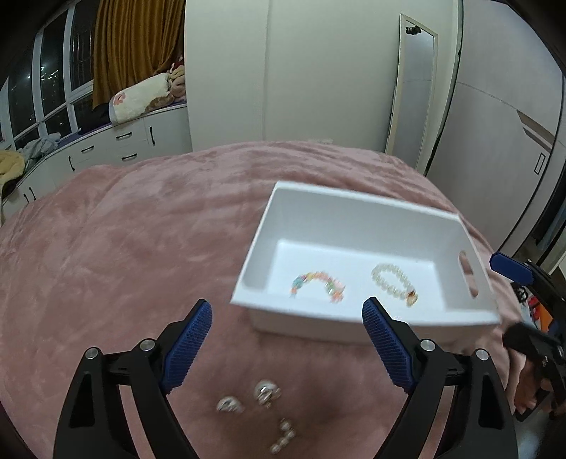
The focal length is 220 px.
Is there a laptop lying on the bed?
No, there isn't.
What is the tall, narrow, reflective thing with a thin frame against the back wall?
It looks like a tall mirror.
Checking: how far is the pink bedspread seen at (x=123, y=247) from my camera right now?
29.8 centimeters from the camera.
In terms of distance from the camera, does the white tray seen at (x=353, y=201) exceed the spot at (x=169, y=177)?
nope
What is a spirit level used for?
A spirit level is used to check whether a surface is perfectly horizontal or vertical.
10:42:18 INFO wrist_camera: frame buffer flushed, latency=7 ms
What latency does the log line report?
The log line reports a latency of 7 ms.
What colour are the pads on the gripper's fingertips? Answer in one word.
Blue
